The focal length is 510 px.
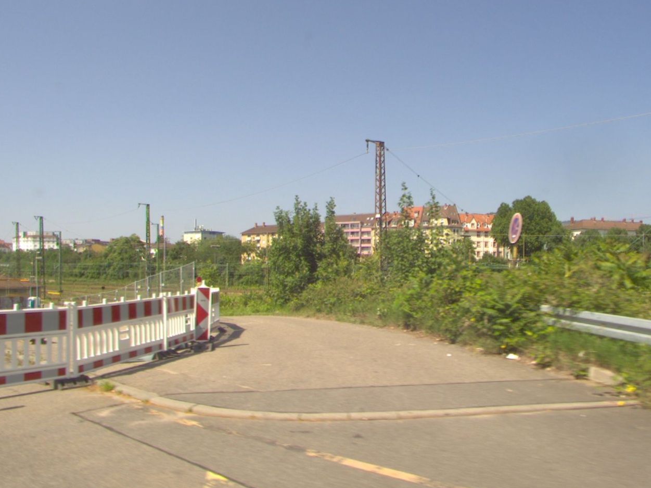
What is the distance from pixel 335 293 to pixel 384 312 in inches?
168

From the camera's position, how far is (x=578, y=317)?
747 cm

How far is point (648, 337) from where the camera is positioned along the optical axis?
6.19m

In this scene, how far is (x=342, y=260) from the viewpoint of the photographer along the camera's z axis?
23140 millimetres

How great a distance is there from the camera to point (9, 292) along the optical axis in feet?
241

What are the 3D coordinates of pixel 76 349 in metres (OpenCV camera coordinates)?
(-4.78, 1.96, 10.07)

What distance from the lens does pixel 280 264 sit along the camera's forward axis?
996 inches

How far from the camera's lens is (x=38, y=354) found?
32.1 ft

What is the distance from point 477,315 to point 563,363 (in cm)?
234

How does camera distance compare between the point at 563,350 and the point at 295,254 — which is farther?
the point at 295,254

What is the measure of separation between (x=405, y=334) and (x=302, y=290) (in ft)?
40.9

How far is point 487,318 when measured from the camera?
9.27 meters

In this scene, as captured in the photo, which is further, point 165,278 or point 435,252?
point 165,278

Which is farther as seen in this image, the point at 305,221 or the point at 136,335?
the point at 305,221

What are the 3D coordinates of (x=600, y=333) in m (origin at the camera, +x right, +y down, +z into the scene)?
(3.92, 1.23, 7.01)

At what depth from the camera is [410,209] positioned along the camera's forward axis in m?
17.5

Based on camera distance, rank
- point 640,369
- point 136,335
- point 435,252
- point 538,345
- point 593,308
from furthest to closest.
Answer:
point 435,252, point 136,335, point 538,345, point 593,308, point 640,369

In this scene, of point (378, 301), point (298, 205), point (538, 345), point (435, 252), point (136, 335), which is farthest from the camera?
point (298, 205)

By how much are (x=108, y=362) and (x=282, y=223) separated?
17.9m

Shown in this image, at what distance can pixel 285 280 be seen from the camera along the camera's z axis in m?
23.8

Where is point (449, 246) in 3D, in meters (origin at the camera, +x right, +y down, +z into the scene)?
(4.10, 0.08, 16.72)

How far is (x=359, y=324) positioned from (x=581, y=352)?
26.9ft

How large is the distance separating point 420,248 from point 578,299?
9645mm
